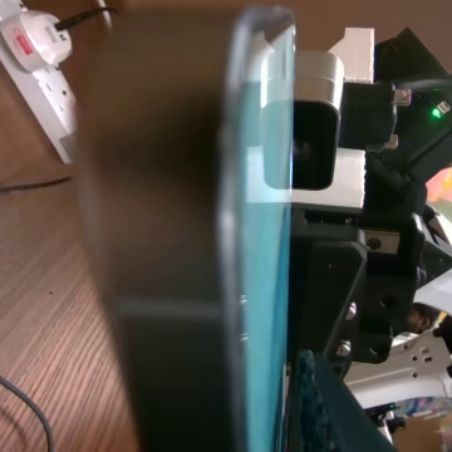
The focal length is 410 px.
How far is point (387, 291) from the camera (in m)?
0.177
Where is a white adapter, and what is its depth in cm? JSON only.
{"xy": [40, 43], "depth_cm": 37.9}
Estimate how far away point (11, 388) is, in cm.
31.3
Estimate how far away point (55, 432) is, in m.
0.345
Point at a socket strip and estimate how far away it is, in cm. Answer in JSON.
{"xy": [43, 86], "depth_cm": 41.5}
